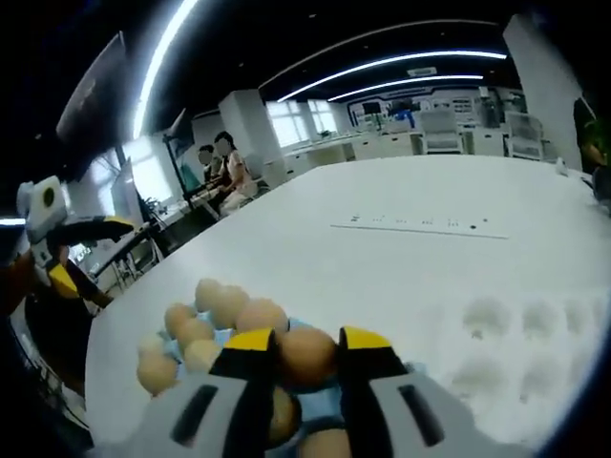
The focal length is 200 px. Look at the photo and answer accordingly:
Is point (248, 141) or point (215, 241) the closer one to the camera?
point (215, 241)

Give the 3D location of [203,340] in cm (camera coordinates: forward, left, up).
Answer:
(12.3, 7.9, -7.9)

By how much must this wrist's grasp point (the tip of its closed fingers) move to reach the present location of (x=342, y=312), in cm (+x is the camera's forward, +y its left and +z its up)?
(5.3, -2.2, -1.7)

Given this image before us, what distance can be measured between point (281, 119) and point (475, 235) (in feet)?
19.029

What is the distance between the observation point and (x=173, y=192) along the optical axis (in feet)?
11.445

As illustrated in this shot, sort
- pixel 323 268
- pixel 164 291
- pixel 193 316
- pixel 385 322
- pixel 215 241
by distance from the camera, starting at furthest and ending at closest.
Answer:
pixel 215 241 > pixel 164 291 > pixel 323 268 > pixel 193 316 > pixel 385 322

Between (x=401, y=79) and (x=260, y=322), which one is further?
(x=401, y=79)

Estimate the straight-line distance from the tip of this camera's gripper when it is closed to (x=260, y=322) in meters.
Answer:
0.045

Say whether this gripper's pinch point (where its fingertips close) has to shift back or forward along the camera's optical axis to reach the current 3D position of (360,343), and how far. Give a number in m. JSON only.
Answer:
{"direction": "back", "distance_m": 0.045}

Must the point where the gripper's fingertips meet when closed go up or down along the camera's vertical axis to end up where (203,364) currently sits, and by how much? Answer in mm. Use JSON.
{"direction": "down", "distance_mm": 29}

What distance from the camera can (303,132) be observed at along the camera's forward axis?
545.5 centimetres

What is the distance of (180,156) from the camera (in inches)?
57.91

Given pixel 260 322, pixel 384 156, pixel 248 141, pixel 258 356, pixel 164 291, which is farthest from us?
pixel 248 141

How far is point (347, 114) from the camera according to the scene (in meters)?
5.431

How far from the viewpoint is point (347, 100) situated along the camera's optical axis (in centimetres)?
524.8

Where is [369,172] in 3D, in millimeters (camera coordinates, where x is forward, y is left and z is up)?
(621, -207, 213)

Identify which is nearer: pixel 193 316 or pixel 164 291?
pixel 193 316

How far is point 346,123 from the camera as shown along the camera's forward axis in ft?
18.037

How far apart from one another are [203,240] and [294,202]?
11.03 inches

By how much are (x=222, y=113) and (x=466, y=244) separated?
16.047 ft

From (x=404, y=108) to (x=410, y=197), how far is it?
5206 mm

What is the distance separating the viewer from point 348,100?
524.8 centimetres

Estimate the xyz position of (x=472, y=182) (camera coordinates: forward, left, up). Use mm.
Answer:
(334, -377, 123)

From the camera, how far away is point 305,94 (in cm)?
504.8

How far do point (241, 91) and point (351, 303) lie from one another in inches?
184.77

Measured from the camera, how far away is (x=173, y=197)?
349.8 centimetres

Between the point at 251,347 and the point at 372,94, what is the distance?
6.844 metres
